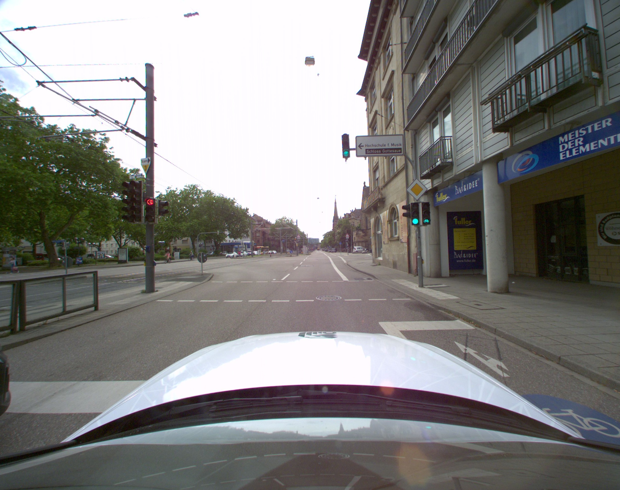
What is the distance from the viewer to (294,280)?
36.8 feet

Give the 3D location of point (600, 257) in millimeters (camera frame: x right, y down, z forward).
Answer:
(9052, 430, 7331)

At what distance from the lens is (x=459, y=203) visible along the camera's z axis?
10695 mm

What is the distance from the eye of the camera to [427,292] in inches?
295

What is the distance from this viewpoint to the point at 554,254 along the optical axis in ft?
31.0

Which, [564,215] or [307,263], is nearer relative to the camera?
[564,215]

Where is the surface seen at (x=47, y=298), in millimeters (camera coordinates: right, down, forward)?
(-8498, 1729, 7401)

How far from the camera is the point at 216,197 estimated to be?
65.4 metres

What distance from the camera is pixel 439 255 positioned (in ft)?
34.4

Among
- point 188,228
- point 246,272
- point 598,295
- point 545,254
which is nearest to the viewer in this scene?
point 598,295

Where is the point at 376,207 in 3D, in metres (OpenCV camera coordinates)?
(4.89, -2.80, 18.30)

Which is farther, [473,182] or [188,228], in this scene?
[188,228]

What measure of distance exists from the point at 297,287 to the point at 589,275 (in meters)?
9.80

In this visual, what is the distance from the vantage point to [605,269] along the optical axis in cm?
722

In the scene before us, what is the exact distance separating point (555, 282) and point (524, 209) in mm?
3474

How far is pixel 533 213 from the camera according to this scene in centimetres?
959

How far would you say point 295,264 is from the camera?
74.2 ft

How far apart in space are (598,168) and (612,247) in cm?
248

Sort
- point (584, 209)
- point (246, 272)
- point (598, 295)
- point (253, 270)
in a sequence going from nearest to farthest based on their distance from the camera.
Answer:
1. point (598, 295)
2. point (584, 209)
3. point (246, 272)
4. point (253, 270)

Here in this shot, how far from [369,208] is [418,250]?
8867 mm

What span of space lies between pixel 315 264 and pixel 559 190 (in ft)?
55.1

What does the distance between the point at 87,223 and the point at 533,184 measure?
271ft

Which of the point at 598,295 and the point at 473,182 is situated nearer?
the point at 598,295
